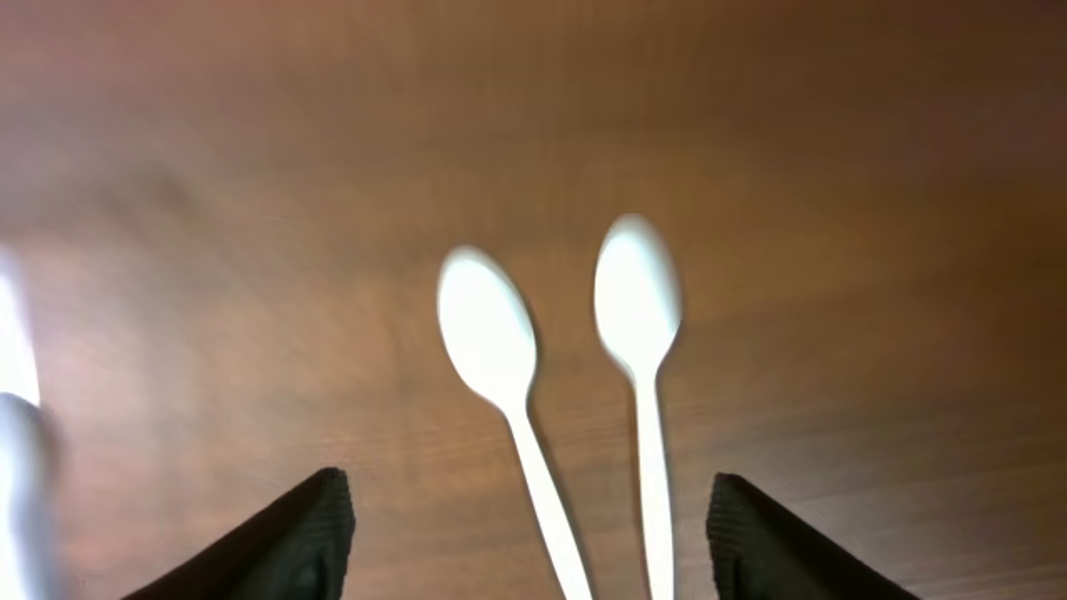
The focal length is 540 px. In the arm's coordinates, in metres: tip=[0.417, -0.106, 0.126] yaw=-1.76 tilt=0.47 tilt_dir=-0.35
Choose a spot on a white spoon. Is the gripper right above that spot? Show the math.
White spoon: pixel (487, 330)
Spot straight below the gripper: (504, 393)
Error right in the picture ~ -0.007 m
Error up in the picture ~ 0.026 m
Picture right, in the arm's axes = (cos(yaw), sin(yaw)) = (cos(-1.76), sin(-1.76)) = (-0.188, -0.982)
Picture up, in the arm's axes = (-sin(yaw), cos(yaw)) = (0.982, -0.188)
Move = error right * picture right + error up * picture up = -0.007 * (-0.188, -0.982) + 0.026 * (0.982, -0.188) = (0.027, 0.002) m
Goal = tip + move = (0.417, -0.106) + (0.027, 0.002) = (0.444, -0.104) m
Distance to move = sqrt(0.027**2 + 0.002**2) = 0.027 m
Lined up (within 0.02 m)? 0.027 >= 0.02, so no
